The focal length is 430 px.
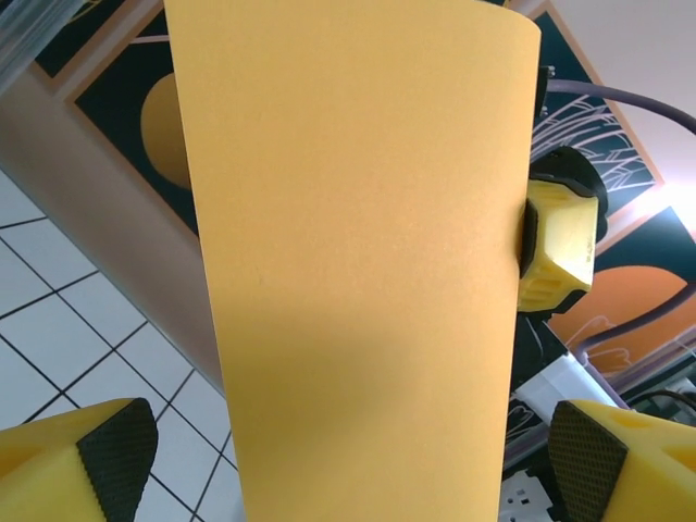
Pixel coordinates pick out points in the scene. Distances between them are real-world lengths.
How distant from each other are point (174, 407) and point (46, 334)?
0.18 meters

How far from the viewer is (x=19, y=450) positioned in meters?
0.07

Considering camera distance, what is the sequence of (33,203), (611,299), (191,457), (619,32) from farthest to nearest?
(611,299) → (619,32) → (33,203) → (191,457)

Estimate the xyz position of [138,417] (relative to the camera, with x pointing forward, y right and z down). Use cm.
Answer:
(8.7, -4.2, 3.1)

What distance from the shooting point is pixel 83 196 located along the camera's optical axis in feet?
2.22

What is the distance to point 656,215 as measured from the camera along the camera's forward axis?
0.70 meters

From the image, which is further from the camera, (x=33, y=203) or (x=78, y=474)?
(x=33, y=203)

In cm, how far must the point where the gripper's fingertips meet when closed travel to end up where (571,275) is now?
9.9

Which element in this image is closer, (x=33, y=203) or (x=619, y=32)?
(x=33, y=203)

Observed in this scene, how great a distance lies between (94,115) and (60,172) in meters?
0.10

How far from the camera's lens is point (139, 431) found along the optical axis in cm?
8.8

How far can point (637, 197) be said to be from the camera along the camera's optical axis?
27.24 inches

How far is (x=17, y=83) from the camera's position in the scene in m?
0.64

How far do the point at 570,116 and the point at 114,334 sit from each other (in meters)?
0.72

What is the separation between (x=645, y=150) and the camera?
0.67 meters

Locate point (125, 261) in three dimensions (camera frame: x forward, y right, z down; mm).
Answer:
(690, -356, -3)

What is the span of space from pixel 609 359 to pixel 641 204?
0.28 meters

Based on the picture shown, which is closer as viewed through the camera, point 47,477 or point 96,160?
point 47,477

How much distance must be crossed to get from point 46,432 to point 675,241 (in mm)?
882

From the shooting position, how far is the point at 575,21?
633mm

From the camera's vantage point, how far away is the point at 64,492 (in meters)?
0.07

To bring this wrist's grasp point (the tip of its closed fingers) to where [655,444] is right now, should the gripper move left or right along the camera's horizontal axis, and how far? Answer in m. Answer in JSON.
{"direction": "right", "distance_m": 0.048}

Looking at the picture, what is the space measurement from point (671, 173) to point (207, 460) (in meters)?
0.82

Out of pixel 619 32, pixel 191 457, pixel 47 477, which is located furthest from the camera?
pixel 619 32

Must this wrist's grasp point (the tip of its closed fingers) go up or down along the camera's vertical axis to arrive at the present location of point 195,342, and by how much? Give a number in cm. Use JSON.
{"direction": "down", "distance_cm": 9.5}

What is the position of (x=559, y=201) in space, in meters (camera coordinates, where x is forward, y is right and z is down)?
(0.146, 0.073, -0.021)

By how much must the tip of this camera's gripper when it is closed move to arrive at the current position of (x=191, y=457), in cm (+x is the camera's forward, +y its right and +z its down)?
(44.5, -19.6, 21.0)
